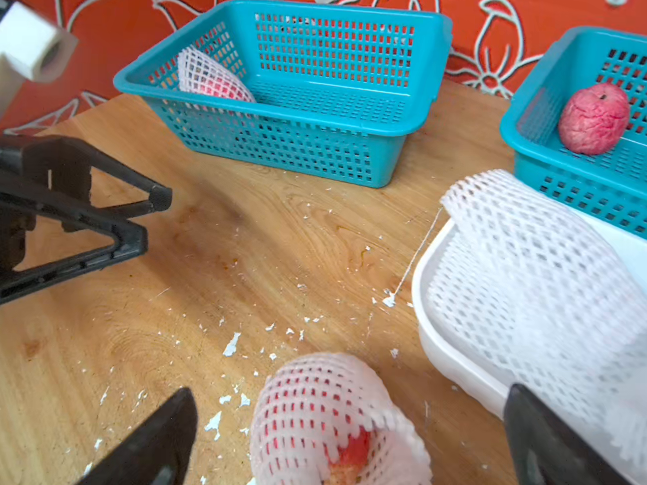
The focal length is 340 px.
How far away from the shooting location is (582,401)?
0.217 m

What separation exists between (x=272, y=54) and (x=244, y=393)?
472mm

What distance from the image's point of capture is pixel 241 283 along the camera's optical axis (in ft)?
1.098

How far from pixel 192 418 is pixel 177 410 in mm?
10

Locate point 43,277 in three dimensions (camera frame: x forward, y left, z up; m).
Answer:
(0.190, 0.144, -0.016)

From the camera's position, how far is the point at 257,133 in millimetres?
371

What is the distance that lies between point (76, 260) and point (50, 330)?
0.188 m

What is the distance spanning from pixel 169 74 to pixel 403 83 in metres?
0.323

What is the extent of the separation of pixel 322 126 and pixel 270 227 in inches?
4.62

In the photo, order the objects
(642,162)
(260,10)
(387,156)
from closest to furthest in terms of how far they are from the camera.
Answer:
1. (387,156)
2. (642,162)
3. (260,10)

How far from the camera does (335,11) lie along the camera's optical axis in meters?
0.460

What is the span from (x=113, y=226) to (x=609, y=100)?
0.475m

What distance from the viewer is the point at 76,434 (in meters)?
0.274

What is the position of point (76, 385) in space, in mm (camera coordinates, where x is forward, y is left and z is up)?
(297, 194, -104)

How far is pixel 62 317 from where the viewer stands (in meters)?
0.335

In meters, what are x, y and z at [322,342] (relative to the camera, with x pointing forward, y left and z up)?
(0.292, -0.001, -0.077)

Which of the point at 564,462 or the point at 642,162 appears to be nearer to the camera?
the point at 564,462

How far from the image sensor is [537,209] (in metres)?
0.220

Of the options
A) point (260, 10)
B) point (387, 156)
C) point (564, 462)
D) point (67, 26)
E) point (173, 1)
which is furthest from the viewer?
point (173, 1)

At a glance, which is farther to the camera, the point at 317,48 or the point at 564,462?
the point at 317,48

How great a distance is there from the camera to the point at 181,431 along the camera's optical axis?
0.310 feet

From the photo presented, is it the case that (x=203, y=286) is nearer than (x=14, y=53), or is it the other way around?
(x=14, y=53)

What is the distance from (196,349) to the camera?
11.87 inches
